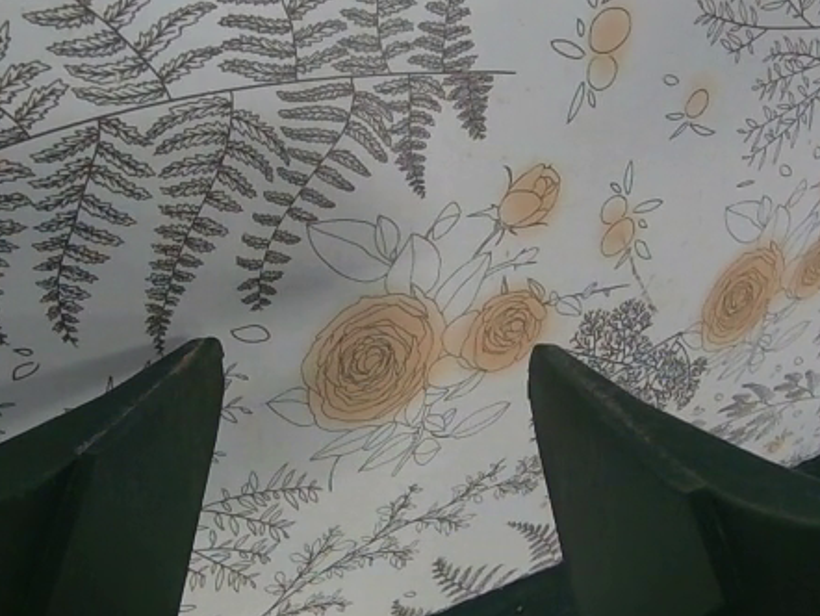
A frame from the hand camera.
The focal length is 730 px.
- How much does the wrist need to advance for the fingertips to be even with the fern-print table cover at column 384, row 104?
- Estimated 4.3 centimeters.
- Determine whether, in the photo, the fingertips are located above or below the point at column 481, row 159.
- In the photo, the fingertips are below the point at column 481, row 159.
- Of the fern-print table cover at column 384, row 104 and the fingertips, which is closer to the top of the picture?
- The fern-print table cover at column 384, row 104 is closer to the top edge than the fingertips.
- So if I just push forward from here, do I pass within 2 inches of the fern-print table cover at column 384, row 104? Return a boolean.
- True
